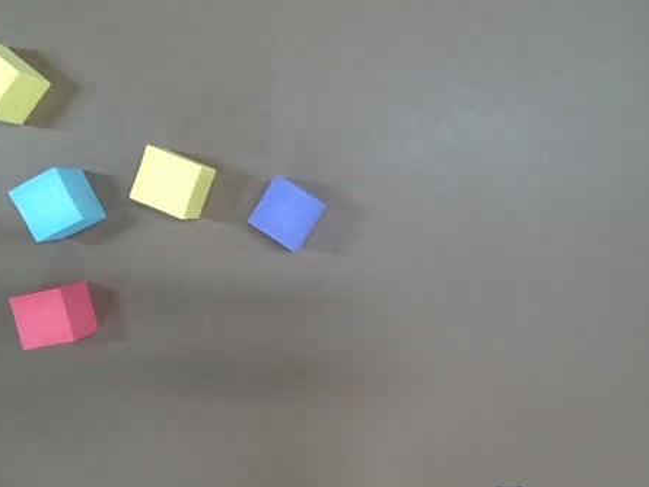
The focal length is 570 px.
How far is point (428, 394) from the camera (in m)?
0.69
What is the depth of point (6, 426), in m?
0.70
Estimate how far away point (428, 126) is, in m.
0.64
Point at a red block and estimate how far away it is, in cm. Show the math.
Location: (53, 315)
Edge pixels: (49, 290), (61, 342)
Apparent span = sqrt((61 - 49)^2 + (342 - 290)^2) = 53 px
Physical span ≈ 5.9 cm
Distance from the camera = focal length * physical span / apparent span = 570 * 5.9 / 53 = 63.5 cm
